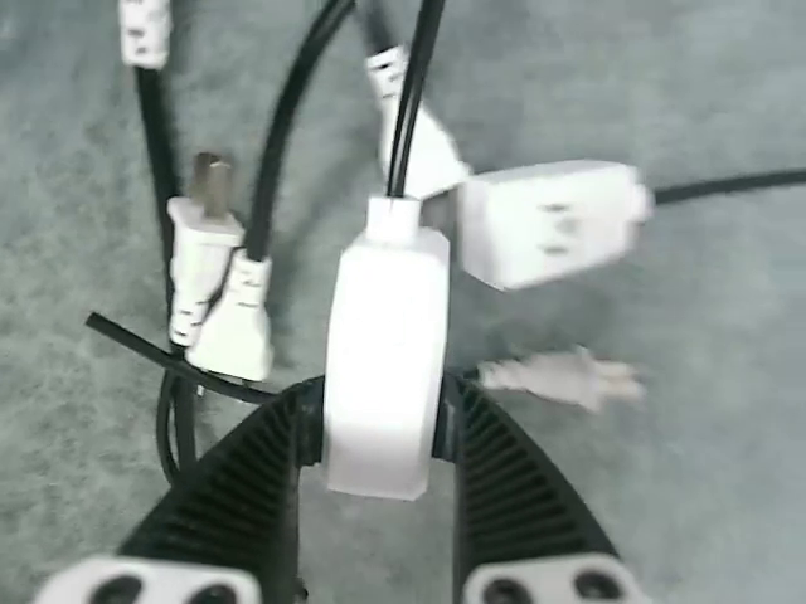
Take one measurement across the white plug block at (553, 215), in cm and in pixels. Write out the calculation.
Real size ≈ 3.2 cm
Opposite edges: (545, 165), (564, 275)
Size in pixels = √((564 − 545)² + (275 − 165)²) = 112 px
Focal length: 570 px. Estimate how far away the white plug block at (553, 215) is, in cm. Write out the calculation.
Depth = focal length × real size ÷ size in pixels = 570 × 3.2 ÷ 112 = 16.3 cm
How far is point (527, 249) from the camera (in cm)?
16.0
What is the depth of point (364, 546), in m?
0.220
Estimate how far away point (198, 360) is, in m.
0.169
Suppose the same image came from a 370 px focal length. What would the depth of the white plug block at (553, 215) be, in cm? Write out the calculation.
Depth = focal length × real size ÷ size in pixels = 370 × 3.2 ÷ 112 = 10.6 cm
